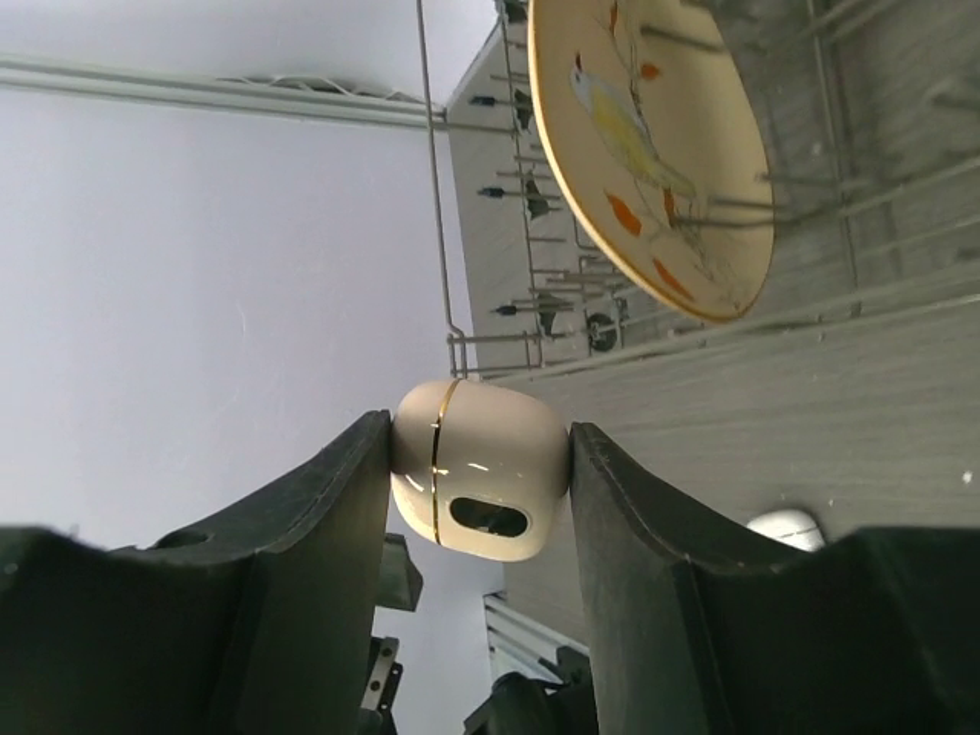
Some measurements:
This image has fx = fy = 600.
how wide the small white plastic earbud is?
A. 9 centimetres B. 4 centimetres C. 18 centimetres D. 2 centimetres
B

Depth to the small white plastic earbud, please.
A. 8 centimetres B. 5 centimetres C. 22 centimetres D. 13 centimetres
D

